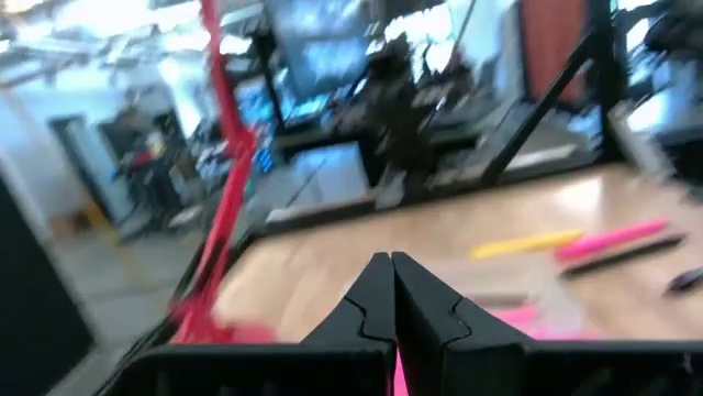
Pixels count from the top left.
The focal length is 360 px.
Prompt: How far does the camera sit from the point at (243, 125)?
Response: About 44.6 centimetres.

